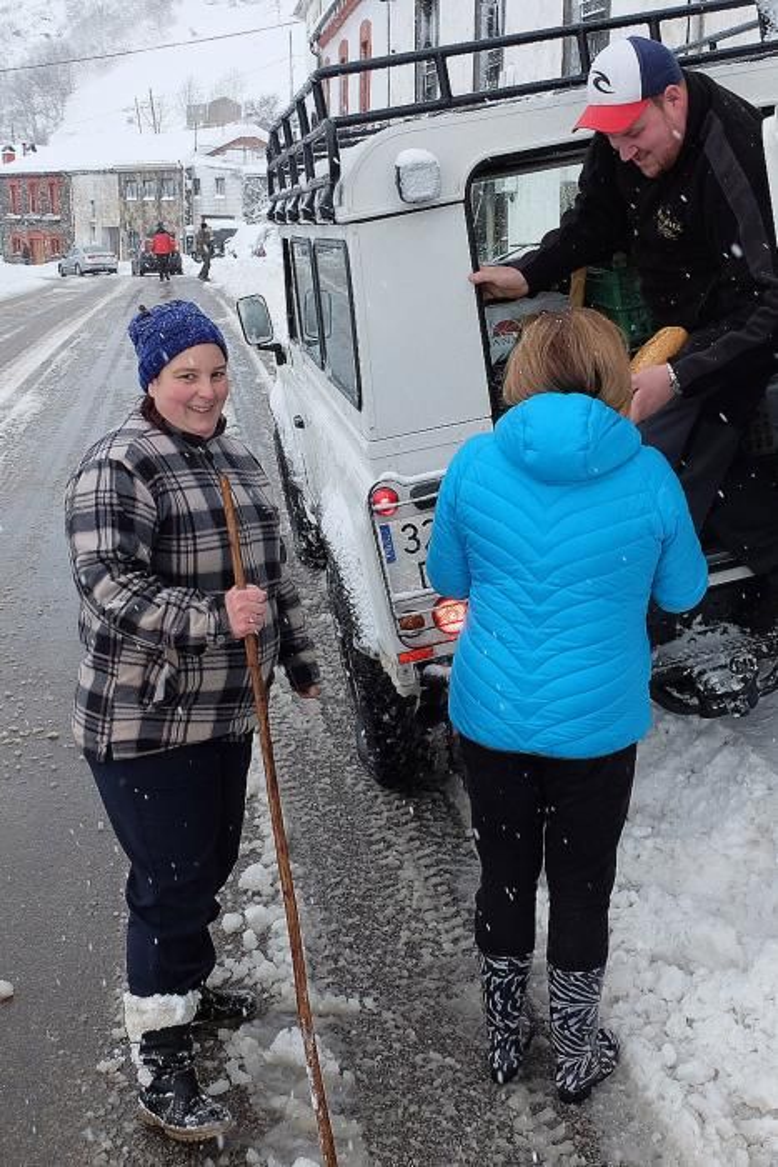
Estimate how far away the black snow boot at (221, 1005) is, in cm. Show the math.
Edge pixels: (196, 1008), (256, 1008)
Actual size ≈ 17.3 cm
Apparent size = 256 − 196 = 60 px
Focal length ≈ 1050 px
Depth = focal length × actual size / apparent size = 1050 × 17.3 / 60 = 302.8 cm
